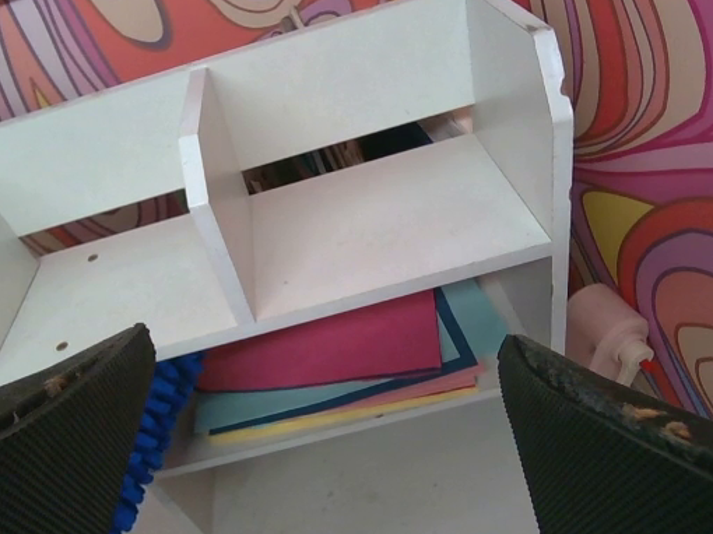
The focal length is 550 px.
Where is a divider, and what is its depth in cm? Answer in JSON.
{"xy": [213, 175], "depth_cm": 30.2}
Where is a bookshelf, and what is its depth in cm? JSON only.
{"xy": [467, 206], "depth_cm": 36.6}
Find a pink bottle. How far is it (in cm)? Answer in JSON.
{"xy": [607, 334], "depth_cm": 49.2}
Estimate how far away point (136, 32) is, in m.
0.628
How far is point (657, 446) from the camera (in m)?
0.078
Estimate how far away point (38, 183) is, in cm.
40.4
